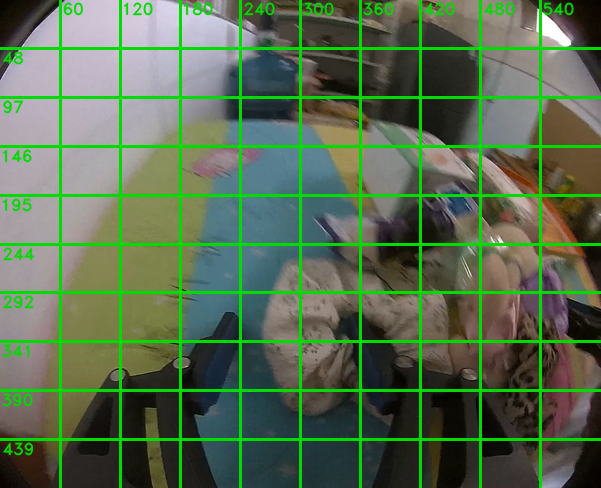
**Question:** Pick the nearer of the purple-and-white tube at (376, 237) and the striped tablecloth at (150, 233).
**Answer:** the purple-and-white tube

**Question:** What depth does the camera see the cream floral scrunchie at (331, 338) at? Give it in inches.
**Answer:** about 4.0 inches

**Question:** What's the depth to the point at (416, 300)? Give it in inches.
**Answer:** about 4.2 inches

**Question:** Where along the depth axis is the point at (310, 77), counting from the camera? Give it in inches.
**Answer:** about 41.7 inches

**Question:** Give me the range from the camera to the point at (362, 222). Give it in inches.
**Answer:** about 5.2 inches

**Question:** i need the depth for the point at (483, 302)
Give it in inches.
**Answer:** about 3.2 inches

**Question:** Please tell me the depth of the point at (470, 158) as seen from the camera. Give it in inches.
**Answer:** about 8.0 inches

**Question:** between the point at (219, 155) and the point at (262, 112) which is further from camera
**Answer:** the point at (262, 112)

